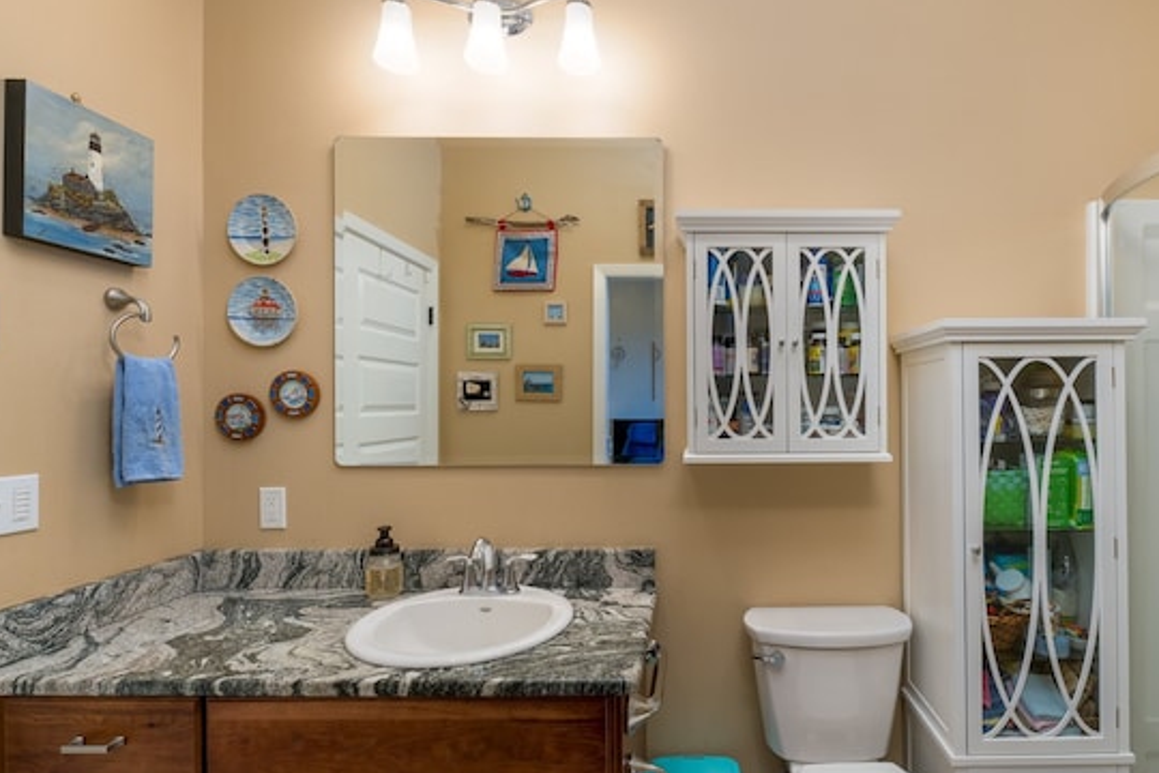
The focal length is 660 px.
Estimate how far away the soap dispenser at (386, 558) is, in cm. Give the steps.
Edge pixels: (383, 525), (382, 600)
Actual size ≈ 18.7 cm
Size in pixels = √((383 - 382)² + (600 - 525)²) = 75 px
Depth = focal length · actual size / size in pixels = 660 · 18.7 / 75 = 164.6 cm
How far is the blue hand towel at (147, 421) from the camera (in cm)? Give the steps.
Edge pixels: (141, 355), (149, 483)
Actual size ≈ 27.8 cm
Size in pixels = √((149 - 141)² + (483 - 355)²) = 128 px
Depth = focal length · actual size / size in pixels = 660 · 27.8 / 128 = 143.3 cm
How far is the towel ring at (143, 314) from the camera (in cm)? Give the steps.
Edge pixels: (107, 338), (180, 338)
Actual size ≈ 16.3 cm
Size in pixels = 180 - 107 = 73 px
Depth = focal length · actual size / size in pixels = 660 · 16.3 / 73 = 147.4 cm
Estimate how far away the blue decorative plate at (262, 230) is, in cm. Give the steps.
Edge pixels: (262, 193), (262, 267)
Actual size ≈ 19.6 cm
Size in pixels = 267 - 193 = 74 px
Depth = focal length · actual size / size in pixels = 660 · 19.6 / 74 = 174.8 cm
